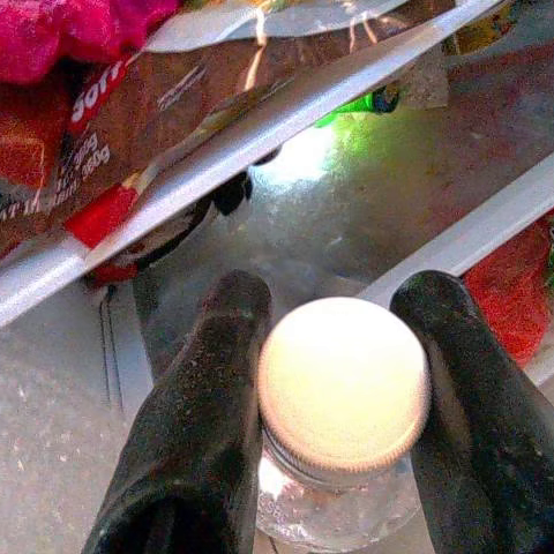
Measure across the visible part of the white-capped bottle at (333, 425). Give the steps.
Actual size ≈ 2.5 cm
Edges: (264, 425), (424, 425)
Apparent size = 424 − 264 = 160 px
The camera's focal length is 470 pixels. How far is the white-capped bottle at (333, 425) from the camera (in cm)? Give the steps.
Depth = focal length × actual size ÷ apparent size = 470 × 2.5 ÷ 160 = 7.3 cm
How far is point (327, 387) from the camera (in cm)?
7.4
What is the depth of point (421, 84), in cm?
36.0
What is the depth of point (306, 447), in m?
0.070
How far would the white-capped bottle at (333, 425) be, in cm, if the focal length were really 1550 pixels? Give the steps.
Depth = focal length × actual size ÷ apparent size = 1550 × 2.5 ÷ 160 = 24.2 cm
